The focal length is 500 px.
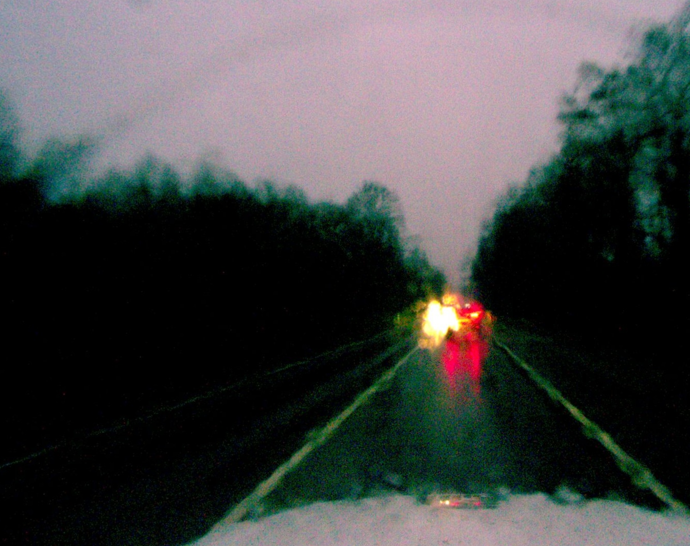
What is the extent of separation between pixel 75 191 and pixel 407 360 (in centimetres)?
1815

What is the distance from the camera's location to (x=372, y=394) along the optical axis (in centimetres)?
922

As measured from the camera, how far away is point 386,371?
36.2 ft

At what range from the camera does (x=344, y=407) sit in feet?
24.9

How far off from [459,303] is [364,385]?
15.3 m

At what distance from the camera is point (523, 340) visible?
22.0 m

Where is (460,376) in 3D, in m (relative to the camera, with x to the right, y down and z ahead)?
(5.64, 4.92, 22.91)

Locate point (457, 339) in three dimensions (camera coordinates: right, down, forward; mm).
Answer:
(5550, 3237, 23325)

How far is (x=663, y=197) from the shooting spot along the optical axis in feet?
69.6

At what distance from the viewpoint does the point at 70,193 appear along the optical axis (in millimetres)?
25680

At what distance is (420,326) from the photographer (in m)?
23.6

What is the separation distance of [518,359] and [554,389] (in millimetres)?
5336

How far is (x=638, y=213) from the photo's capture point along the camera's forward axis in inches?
1008

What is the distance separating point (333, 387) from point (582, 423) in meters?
5.35

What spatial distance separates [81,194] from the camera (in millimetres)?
25708

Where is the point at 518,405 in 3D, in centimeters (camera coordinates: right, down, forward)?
(268, 201, 713)
